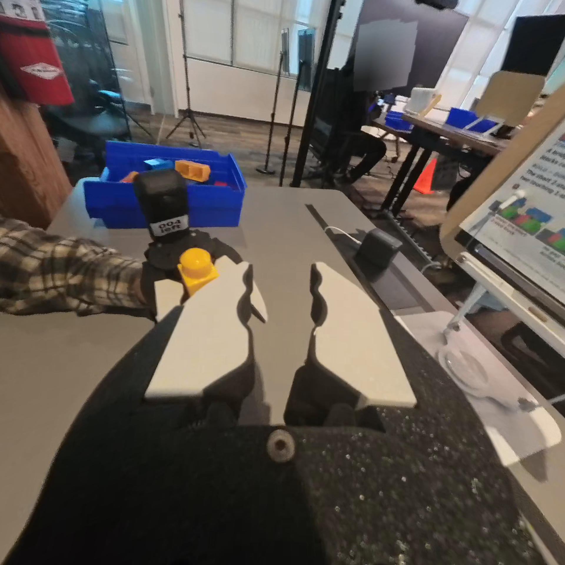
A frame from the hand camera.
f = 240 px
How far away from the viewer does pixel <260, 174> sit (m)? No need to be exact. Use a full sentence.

The depth of pixel <260, 174> is 2.81 meters.

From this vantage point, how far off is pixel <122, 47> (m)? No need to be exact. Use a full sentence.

Pixel <122, 47> appears at a camera distance of 3.30 meters.

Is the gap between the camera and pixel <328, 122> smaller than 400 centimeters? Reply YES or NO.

YES

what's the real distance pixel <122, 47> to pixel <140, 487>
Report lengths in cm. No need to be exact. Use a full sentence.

Going straight from pixel <122, 47> to pixel <140, 487> covers 513 centimeters.

